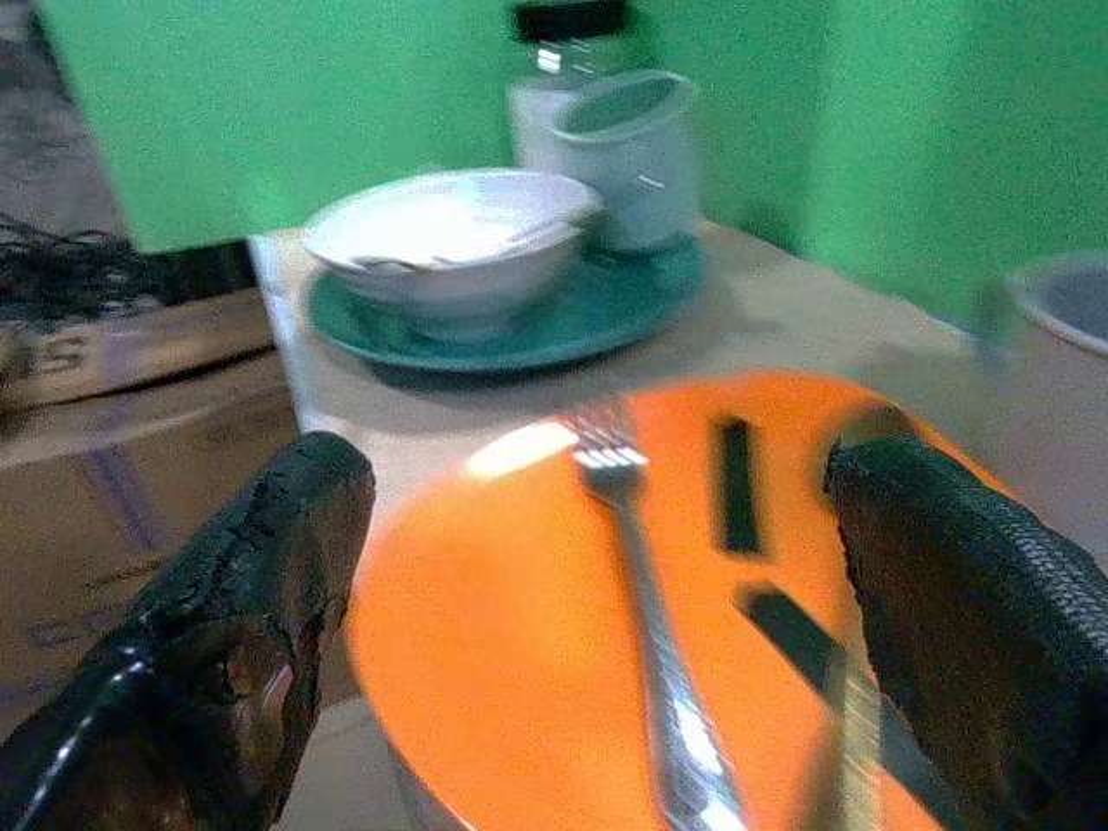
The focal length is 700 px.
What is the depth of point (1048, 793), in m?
0.060
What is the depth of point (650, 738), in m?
0.183
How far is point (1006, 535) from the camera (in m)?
0.069
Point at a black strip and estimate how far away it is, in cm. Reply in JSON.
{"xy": [736, 476], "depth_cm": 26.7}
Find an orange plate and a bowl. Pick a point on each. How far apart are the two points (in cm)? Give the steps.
Orange plate: pixel (490, 631), depth: about 21.7 cm
Bowl: pixel (497, 217), depth: about 42.5 cm
Offset in the image plane: about 18.5 cm
Depth offset = 42.5 - 21.7 = 20.8 cm
Distance = sqrt(offset in the image plane^2 + depth offset^2) = sqrt(18.5^2 + 20.8^2) = 27.8 cm
